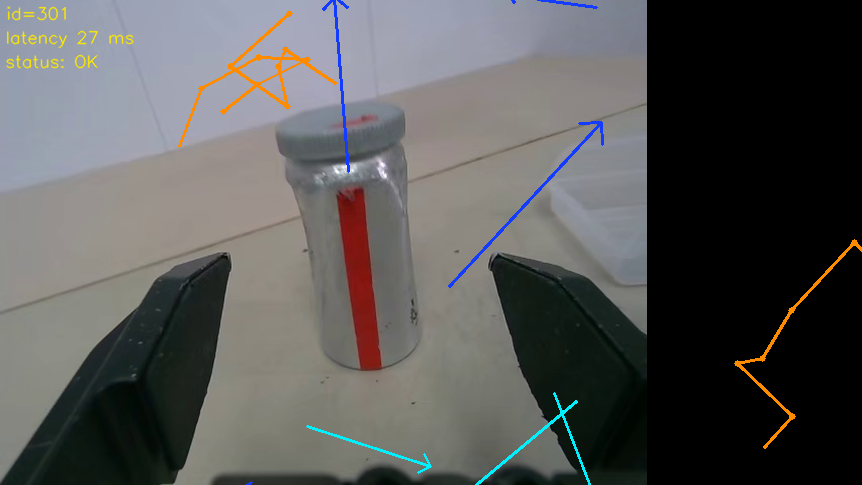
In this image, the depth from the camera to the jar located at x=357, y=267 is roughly 0.16 meters.
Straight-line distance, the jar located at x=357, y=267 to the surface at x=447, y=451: 0.08 meters.
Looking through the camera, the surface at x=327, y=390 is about 0.18 meters away.
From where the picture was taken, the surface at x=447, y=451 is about 0.14 meters away.
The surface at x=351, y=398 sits 0.17 meters from the camera.
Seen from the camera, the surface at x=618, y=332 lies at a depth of 0.06 meters.
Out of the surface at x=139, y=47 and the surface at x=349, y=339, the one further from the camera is the surface at x=139, y=47.
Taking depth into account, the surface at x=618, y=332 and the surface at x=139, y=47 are 0.69 meters apart.
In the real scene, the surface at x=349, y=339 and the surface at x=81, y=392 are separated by 0.13 meters, point to point.
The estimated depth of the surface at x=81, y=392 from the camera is 0.06 meters.
